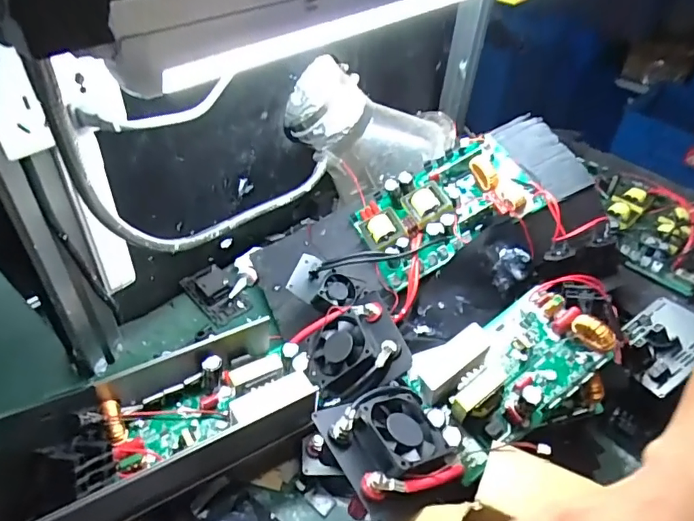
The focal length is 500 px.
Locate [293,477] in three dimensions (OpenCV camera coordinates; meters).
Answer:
(-0.051, 0.208, 0.484)

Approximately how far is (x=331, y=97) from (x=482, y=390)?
0.440 meters

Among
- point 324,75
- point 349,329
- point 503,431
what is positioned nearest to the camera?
point 503,431

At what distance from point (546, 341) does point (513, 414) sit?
80 millimetres

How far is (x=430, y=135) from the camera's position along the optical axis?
2.291 ft

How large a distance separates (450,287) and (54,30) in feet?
1.407

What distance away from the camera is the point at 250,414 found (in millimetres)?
419

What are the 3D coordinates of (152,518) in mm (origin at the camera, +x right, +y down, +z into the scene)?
(-157, 208, 409)

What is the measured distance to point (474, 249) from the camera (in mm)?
550

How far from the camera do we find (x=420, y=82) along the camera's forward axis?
0.974 m

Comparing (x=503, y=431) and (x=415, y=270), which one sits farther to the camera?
(x=415, y=270)

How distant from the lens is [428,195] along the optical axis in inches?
23.72

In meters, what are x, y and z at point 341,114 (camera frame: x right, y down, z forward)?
(-0.008, -0.210, 0.723)

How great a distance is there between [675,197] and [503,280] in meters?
0.375

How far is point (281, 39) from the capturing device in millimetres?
315

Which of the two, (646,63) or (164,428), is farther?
(646,63)

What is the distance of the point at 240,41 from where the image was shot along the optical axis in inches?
11.37

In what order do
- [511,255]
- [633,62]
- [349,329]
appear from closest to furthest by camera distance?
[349,329], [511,255], [633,62]

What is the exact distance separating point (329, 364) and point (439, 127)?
39.5 cm

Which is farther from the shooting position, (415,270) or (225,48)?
(415,270)

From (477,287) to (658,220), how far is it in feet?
1.074

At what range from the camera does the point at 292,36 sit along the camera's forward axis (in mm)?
320

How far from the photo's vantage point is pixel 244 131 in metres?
0.607
